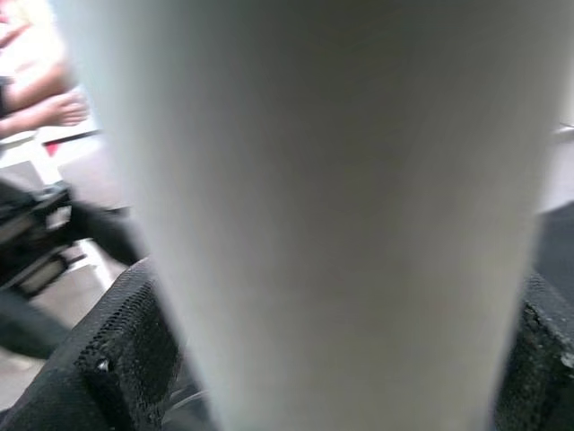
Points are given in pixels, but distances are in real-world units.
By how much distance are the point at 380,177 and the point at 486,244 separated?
0.066ft

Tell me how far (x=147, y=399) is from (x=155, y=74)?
5.5 cm

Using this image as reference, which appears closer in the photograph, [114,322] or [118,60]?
[118,60]

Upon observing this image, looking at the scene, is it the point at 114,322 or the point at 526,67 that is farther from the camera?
the point at 114,322

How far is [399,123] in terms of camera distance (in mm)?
42

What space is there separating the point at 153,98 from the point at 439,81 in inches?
1.36

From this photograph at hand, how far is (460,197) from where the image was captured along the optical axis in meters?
0.047

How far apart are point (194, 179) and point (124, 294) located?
3.3 cm

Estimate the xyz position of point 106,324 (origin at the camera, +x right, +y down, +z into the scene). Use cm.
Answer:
(-3.1, 2.0, 6.4)

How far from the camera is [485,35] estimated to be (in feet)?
0.127

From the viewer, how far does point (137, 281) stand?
0.071 meters

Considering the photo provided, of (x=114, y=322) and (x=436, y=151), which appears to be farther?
(x=114, y=322)

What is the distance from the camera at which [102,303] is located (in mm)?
68

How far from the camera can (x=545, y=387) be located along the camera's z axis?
0.200ft

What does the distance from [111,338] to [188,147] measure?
3.7 centimetres

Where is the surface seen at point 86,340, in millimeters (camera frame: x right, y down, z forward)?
(-33, 22, 61)

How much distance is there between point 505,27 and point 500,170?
1.7cm

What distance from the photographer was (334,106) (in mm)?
43

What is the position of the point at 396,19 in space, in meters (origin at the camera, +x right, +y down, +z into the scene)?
(0.012, -0.020, 0.038)

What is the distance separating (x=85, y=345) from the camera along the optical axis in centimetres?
6.1

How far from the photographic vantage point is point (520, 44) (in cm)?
4.0
